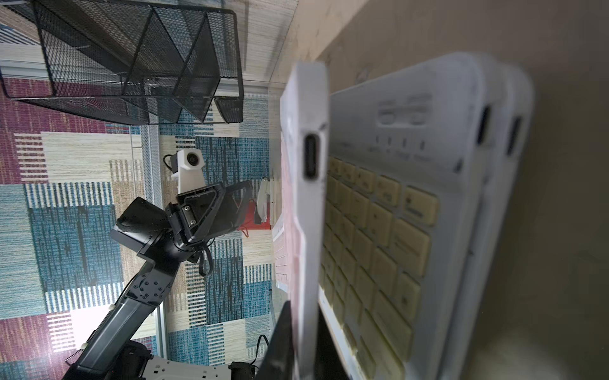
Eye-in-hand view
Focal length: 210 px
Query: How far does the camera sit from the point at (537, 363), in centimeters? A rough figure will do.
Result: The camera is 6 centimeters from the point at (537, 363).
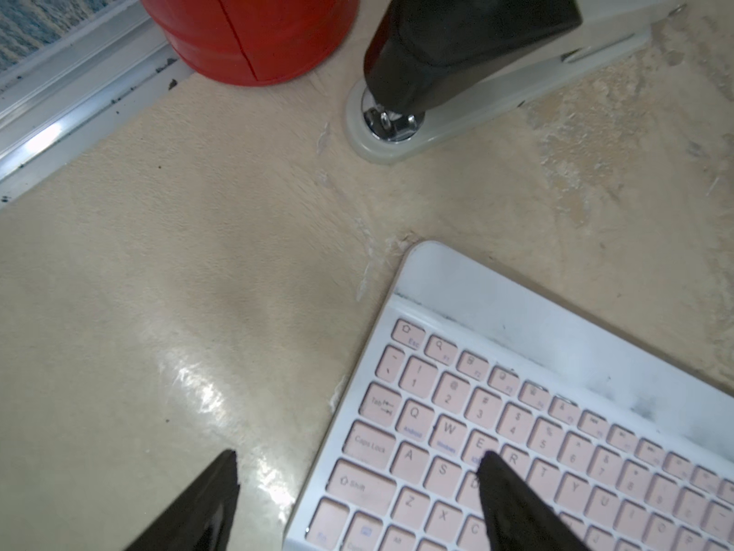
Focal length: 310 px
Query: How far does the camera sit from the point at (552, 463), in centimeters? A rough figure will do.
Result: The camera is 15 centimeters from the point at (552, 463).
